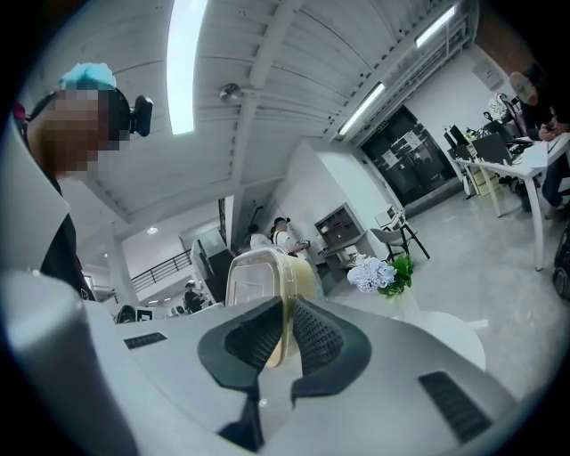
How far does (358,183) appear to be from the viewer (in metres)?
2.618

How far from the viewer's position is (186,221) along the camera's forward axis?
6372mm

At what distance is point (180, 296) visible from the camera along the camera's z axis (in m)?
6.164

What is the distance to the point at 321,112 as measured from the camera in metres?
2.078

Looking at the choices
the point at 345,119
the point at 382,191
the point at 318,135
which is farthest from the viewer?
the point at 382,191

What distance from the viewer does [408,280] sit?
0.972 ft

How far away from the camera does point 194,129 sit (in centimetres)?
95.0

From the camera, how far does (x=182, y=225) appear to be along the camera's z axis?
21.203 ft

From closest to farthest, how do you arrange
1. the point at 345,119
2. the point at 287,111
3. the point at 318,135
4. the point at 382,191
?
the point at 287,111 < the point at 345,119 < the point at 318,135 < the point at 382,191

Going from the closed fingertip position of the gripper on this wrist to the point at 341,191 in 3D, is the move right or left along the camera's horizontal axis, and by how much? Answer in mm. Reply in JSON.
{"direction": "right", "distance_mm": 983}

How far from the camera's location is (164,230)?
18.699ft

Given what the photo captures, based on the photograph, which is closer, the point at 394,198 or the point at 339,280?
the point at 339,280

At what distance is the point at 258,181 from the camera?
293.2cm

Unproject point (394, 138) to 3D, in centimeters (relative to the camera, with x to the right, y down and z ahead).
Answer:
(323.9, -279.0, 299.1)

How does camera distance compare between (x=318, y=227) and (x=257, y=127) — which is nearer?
(x=257, y=127)

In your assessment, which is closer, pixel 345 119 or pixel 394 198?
pixel 345 119

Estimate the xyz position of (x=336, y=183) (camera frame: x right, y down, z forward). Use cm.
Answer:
(88.9, -84.5, 232.4)

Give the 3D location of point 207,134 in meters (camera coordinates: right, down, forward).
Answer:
(-1.100, -1.308, 1.445)

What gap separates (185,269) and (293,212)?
289.99 inches

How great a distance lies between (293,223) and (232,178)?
78.71 inches

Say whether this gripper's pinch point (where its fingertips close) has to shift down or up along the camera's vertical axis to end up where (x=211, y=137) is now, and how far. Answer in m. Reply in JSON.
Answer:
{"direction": "up", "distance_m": 1.361}

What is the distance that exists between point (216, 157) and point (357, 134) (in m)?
3.996

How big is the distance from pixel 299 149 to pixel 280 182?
43.87 inches

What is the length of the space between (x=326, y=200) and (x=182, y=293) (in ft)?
29.384

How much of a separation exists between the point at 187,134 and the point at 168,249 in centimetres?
804.2

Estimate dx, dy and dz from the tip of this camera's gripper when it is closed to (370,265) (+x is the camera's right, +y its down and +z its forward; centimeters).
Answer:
(23.4, 4.6, 22.6)

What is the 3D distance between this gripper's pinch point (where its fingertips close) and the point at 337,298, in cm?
255.8
